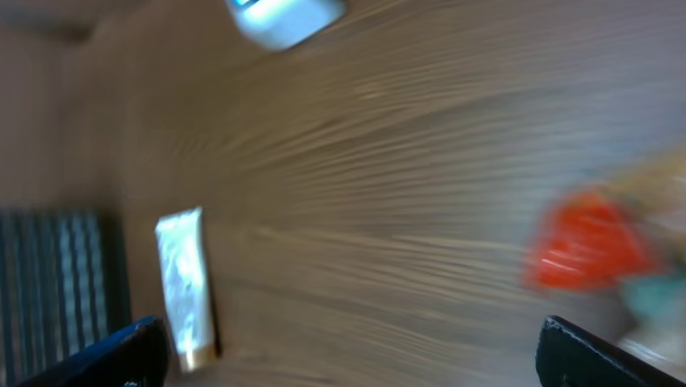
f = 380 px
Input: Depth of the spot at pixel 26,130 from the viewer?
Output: 91.3 cm
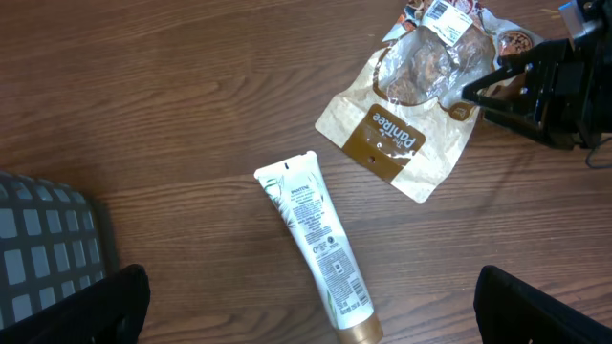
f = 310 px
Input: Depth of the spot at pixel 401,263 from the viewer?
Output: 35.5 cm
